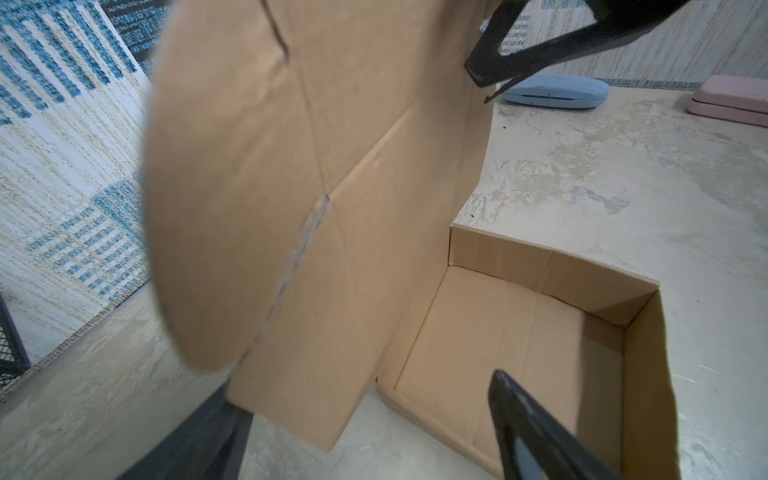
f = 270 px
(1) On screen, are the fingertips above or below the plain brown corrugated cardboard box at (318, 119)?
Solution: below
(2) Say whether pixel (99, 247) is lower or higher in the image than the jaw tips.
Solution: higher
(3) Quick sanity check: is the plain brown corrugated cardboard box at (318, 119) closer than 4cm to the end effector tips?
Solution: nope
